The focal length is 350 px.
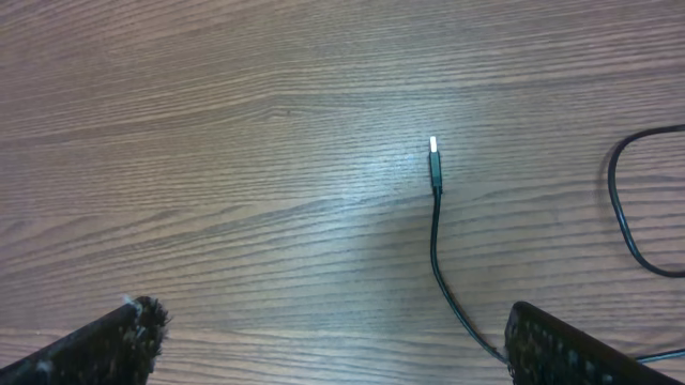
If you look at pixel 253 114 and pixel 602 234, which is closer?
pixel 602 234

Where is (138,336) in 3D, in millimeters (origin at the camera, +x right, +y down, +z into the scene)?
(-47, 34, 80)

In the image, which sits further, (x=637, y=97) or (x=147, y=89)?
(x=147, y=89)

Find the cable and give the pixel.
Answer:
[436,231]

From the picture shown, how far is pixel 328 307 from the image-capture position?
316 millimetres

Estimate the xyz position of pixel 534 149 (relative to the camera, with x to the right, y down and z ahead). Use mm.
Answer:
(161, -34, 285)

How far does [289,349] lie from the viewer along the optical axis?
0.322 m

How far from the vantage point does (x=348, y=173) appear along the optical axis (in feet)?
1.030

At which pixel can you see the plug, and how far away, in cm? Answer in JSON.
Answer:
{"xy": [432, 147], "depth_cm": 29.7}

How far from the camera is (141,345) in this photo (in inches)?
3.22

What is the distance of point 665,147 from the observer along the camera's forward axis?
0.267 metres

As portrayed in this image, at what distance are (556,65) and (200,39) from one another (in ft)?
1.068

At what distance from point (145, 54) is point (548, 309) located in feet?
1.468

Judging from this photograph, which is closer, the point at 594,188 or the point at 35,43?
the point at 594,188

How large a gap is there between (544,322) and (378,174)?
0.233m

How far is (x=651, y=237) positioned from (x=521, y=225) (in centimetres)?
9.4

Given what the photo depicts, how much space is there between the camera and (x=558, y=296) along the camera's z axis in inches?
11.03

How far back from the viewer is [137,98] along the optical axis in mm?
356

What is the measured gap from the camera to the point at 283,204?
32.5 cm
